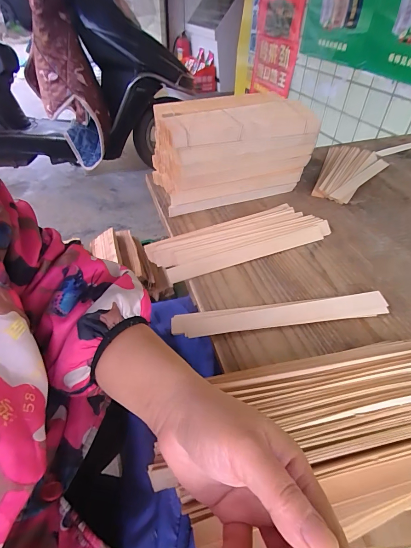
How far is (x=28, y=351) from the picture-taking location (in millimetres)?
207

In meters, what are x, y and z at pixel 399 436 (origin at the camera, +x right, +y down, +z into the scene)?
(0.158, 0.132, 0.252)

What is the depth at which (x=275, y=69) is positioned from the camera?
1422 mm

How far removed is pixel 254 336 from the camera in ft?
1.153

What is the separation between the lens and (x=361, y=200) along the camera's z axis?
568 millimetres

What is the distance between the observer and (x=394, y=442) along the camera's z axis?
24.7cm

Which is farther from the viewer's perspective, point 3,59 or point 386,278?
point 3,59

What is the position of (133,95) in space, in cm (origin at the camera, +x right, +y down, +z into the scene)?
(-32.9, -81.1, 139.8)

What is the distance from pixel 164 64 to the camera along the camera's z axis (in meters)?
1.378

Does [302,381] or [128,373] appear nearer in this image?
[128,373]

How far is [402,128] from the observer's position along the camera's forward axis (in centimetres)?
94.5

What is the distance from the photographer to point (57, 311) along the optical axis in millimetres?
250

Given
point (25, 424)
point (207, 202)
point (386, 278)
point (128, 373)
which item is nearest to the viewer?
point (25, 424)

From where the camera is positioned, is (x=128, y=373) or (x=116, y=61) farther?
(x=116, y=61)

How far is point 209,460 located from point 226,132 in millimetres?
444

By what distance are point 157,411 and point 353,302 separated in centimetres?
27.9

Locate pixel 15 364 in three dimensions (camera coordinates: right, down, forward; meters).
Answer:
(-0.123, 0.058, 0.199)

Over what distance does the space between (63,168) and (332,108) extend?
147.4 centimetres

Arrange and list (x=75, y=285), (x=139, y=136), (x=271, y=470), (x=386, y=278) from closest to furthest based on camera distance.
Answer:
(x=271, y=470), (x=75, y=285), (x=386, y=278), (x=139, y=136)

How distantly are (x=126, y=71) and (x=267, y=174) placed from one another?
3.629ft

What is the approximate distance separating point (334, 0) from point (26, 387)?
4.561 feet

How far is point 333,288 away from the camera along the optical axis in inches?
15.91

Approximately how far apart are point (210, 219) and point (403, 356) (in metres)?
0.341
